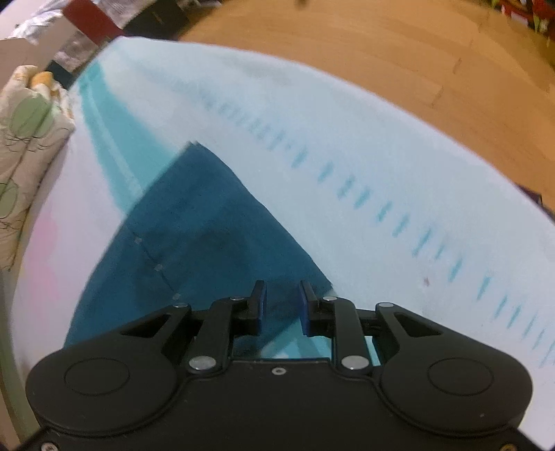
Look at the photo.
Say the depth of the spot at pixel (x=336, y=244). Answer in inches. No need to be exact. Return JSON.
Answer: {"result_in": 8}
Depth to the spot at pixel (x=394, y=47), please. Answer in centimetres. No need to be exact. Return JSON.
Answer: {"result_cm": 59}
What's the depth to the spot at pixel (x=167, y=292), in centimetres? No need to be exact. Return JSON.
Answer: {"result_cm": 24}
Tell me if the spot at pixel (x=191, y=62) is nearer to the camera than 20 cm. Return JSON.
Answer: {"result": false}
